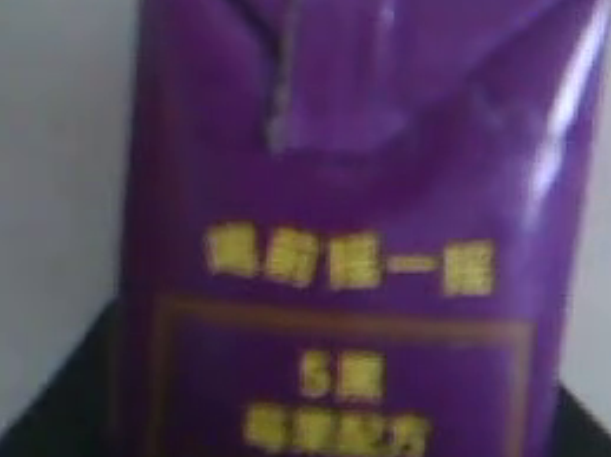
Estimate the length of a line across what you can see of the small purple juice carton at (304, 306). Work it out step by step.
Actual size ≈ 2.8 cm
Edges: (118, 292), (563, 327)
Size in pixels = sqrt((563 - 118)^2 + (327 - 292)^2) = 446 px
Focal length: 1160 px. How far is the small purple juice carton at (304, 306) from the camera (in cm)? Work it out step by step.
Distance = focal length * actual size / size in pixels = 1160 * 2.8 / 446 = 7.3 cm
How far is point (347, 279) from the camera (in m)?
0.071
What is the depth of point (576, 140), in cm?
7.2
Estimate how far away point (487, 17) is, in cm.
7.0
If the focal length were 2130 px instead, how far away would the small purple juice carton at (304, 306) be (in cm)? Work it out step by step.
Distance = focal length * actual size / size in pixels = 2130 * 2.8 / 446 = 13.4 cm
